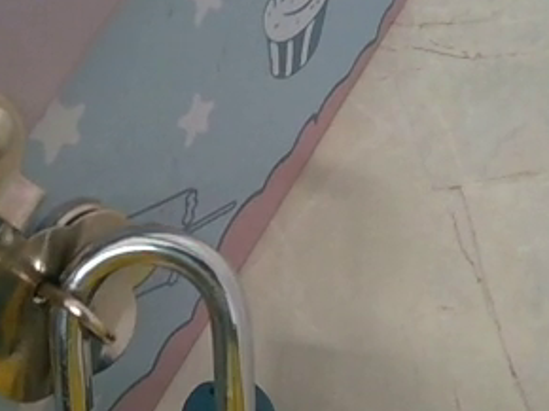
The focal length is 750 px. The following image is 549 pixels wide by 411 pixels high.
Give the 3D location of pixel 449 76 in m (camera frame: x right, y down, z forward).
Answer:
(0.028, -0.021, 0.126)

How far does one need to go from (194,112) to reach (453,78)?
0.176 ft

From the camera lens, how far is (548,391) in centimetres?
10.2

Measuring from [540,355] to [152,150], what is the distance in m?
0.061

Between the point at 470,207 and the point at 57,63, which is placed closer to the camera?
the point at 57,63

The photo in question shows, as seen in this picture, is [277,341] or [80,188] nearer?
[80,188]

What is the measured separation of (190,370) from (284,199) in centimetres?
3.2

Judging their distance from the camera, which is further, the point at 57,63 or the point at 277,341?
the point at 277,341

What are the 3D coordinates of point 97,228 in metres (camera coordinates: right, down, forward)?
(-0.018, 0.002, 0.075)

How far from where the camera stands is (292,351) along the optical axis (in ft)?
0.370

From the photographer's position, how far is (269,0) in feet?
0.310

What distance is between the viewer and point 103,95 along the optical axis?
0.075 m

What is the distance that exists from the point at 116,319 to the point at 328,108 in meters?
0.060

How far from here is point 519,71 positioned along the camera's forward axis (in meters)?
0.123

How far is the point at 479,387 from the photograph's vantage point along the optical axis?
104 millimetres

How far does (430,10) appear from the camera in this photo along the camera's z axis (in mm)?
132

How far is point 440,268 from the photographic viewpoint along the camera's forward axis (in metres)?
0.113

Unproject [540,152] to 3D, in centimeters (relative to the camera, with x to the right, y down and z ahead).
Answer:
(4.0, -0.8, 11.7)

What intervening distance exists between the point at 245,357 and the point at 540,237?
0.183ft

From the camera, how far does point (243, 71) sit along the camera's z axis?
3.77 inches
